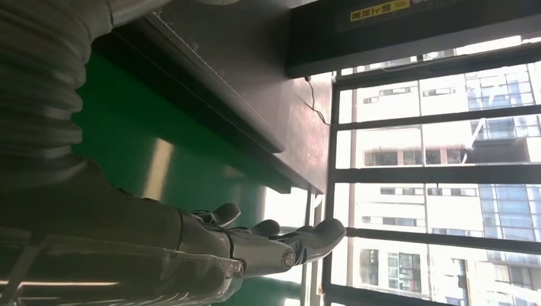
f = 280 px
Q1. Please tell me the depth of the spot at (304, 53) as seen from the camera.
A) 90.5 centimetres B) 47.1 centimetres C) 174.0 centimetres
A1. B) 47.1 centimetres

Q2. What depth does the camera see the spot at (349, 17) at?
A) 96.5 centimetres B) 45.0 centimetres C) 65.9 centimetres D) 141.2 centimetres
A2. B) 45.0 centimetres

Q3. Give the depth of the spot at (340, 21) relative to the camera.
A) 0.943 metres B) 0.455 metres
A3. B) 0.455 metres

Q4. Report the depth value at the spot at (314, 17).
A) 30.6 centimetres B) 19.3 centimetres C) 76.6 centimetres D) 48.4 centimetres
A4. D) 48.4 centimetres

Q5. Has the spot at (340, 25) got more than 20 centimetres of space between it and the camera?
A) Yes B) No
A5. A) Yes

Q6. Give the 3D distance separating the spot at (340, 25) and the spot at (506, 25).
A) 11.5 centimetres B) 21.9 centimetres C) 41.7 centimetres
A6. B) 21.9 centimetres

